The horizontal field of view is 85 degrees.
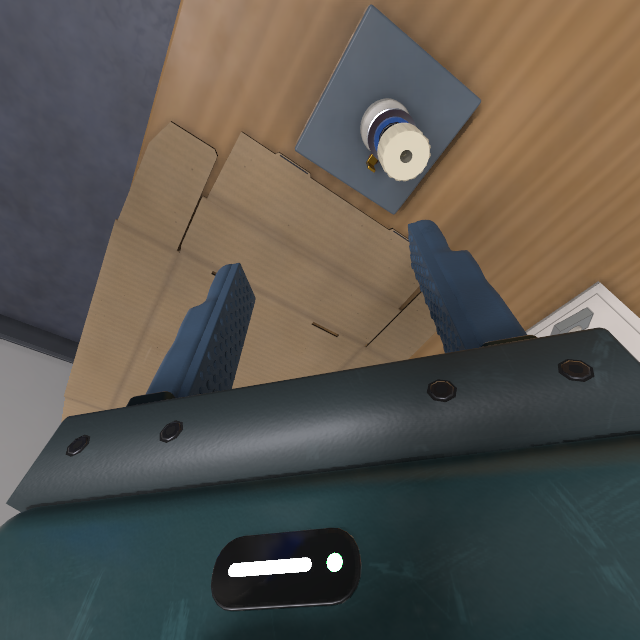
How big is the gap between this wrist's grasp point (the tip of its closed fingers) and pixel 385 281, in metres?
0.231

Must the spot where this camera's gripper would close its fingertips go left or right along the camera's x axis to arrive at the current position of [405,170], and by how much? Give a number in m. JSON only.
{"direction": "right", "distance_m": 0.045}

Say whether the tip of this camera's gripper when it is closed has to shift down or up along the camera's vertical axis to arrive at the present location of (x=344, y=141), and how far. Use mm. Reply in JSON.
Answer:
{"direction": "up", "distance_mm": 112}

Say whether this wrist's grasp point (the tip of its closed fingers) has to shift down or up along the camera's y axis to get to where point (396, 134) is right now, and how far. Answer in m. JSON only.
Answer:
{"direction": "up", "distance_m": 0.074}

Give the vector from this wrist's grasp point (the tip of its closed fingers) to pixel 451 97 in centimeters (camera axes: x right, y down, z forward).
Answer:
(9.1, -13.4, 9.8)

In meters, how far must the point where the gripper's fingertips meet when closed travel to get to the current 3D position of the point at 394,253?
0.216

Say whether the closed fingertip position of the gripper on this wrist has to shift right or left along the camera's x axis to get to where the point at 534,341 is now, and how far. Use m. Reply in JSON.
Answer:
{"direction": "right", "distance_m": 0.035}

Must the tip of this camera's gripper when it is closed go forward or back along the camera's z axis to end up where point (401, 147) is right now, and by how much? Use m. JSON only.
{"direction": "forward", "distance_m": 0.038}

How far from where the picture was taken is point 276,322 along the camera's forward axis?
1.335 ft

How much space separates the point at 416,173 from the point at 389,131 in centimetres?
2.8

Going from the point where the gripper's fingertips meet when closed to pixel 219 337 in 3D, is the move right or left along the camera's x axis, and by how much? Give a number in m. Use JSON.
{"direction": "left", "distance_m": 0.036}

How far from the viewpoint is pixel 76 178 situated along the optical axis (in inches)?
42.81

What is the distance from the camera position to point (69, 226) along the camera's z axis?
118.6 centimetres

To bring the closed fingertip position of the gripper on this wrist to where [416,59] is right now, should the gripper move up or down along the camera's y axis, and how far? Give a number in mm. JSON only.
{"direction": "up", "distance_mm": 151}

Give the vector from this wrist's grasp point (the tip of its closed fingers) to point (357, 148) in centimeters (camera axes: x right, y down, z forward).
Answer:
(2.6, -10.8, 11.9)

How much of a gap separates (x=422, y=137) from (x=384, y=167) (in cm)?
2.4

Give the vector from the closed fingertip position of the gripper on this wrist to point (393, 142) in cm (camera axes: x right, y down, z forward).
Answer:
(3.7, -7.1, 3.6)

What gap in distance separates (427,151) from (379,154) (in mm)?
28

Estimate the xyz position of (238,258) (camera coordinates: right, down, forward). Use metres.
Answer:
(-0.083, -0.063, 0.355)

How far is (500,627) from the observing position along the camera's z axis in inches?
1.36
